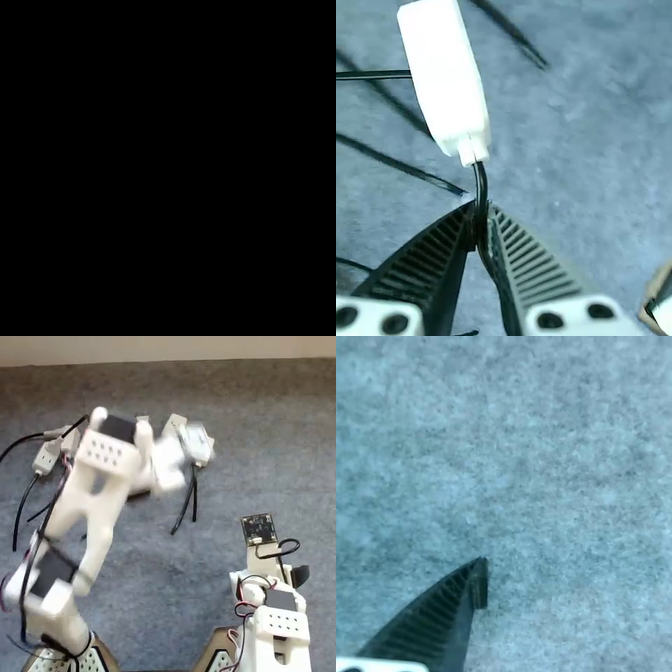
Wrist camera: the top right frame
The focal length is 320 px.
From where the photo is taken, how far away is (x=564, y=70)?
0.660 feet

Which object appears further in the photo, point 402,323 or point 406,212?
point 406,212

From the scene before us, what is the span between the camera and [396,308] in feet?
0.245

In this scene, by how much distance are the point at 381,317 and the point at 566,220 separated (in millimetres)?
183

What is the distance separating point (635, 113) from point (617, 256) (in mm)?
110

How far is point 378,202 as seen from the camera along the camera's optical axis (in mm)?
244

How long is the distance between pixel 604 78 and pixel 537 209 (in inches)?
4.02

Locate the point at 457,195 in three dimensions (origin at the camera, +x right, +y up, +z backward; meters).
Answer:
(-0.035, -0.021, -0.238)

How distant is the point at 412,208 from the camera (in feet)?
0.802

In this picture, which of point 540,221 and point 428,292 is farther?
point 540,221

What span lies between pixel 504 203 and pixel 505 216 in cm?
12.1

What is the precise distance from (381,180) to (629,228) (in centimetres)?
18.8

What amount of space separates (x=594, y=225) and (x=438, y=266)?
0.168 m

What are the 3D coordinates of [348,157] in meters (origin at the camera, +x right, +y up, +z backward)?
(-0.116, 0.008, -0.232)

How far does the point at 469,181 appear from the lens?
0.765ft

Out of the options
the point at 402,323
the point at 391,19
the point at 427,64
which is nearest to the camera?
the point at 402,323

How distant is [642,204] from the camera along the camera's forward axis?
0.229 meters

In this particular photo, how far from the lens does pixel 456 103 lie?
11.7cm

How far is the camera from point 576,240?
245 millimetres

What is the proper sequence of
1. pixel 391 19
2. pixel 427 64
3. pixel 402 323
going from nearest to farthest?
1. pixel 402 323
2. pixel 427 64
3. pixel 391 19

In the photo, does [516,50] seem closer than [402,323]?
No

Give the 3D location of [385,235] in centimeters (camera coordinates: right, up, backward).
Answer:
(-9.7, -5.5, -25.5)

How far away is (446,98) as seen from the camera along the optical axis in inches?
4.62
